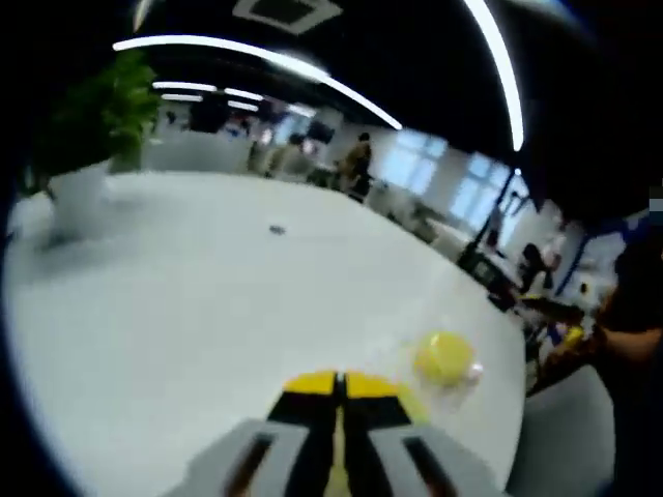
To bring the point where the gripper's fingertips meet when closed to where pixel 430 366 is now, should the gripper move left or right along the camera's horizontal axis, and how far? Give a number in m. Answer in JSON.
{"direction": "right", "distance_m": 0.112}

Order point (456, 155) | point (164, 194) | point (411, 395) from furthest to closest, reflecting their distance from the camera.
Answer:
point (456, 155), point (164, 194), point (411, 395)

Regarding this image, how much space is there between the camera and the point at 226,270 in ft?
0.909

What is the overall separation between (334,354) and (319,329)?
0.039 meters

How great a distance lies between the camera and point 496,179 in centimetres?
312.5

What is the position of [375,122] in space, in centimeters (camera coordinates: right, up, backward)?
(89.5, 374.6, -465.2)

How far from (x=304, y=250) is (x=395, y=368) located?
0.275 metres

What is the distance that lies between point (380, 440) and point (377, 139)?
575.7cm

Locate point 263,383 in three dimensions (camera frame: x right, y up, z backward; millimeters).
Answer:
(-69, -104, -167)

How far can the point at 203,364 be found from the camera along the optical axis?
153mm

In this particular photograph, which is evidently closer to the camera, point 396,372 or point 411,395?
point 411,395

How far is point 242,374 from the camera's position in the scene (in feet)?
0.543

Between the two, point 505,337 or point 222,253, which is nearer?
point 222,253

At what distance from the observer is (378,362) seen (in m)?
0.240

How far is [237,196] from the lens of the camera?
0.553m

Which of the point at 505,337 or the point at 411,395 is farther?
the point at 505,337

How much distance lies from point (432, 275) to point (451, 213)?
3966mm

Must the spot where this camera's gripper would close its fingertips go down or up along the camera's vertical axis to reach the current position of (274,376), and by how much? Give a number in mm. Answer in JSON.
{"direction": "down", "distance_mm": 50}

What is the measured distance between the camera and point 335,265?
1.351 ft

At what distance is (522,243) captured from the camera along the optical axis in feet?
9.439

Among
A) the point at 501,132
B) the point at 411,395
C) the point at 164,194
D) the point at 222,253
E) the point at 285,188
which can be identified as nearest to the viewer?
the point at 411,395

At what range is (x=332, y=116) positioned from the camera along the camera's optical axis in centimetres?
475.7

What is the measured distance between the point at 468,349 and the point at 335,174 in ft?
12.191

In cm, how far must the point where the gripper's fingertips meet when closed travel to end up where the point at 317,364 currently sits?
10.0

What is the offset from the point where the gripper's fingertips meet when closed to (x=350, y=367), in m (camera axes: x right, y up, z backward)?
(0.013, -0.058, -0.097)

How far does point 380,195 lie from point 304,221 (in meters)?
4.167

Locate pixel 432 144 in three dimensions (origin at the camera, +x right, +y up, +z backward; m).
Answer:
(1.995, 2.688, -3.875)
